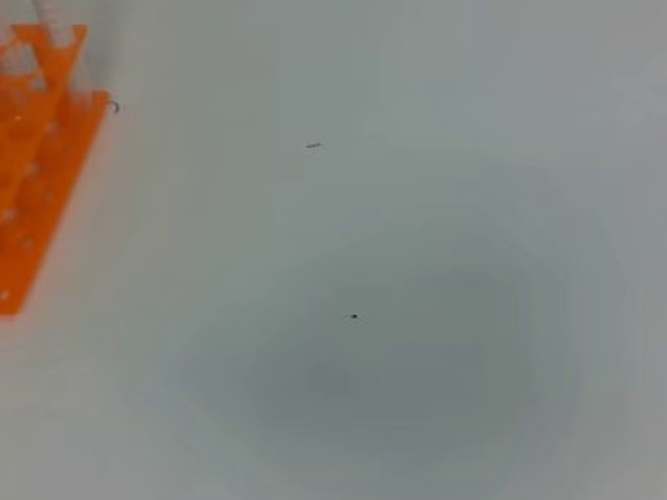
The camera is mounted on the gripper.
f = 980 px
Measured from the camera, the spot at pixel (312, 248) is 0.496 m away.
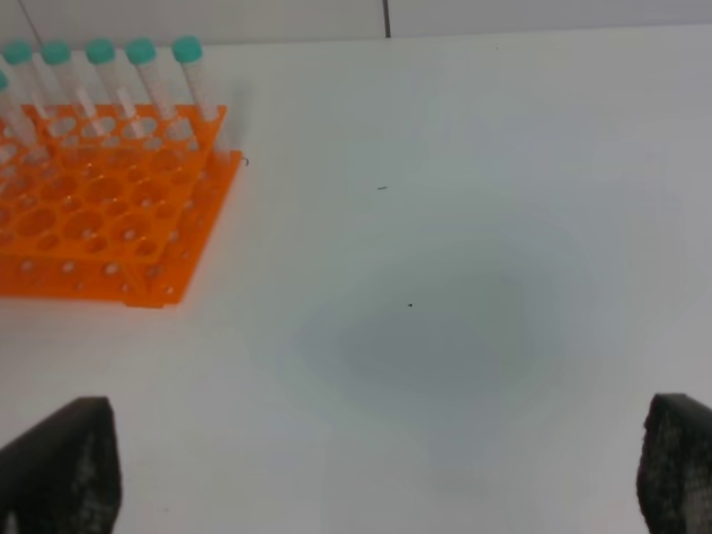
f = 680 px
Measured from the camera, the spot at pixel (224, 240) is 0.527 m away.
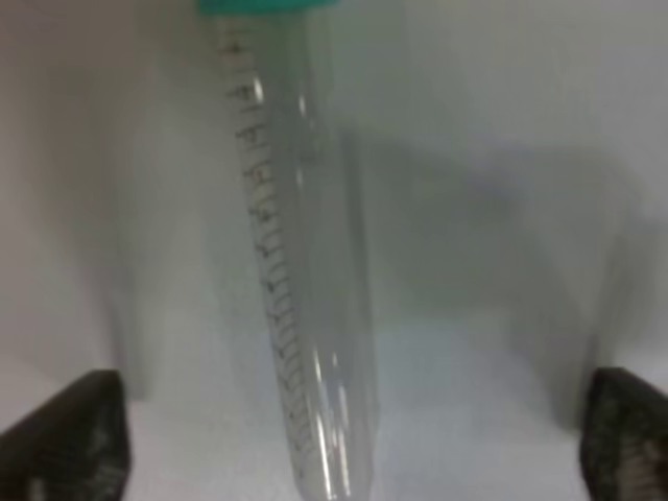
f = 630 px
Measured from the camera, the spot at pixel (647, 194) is 0.111 m away.
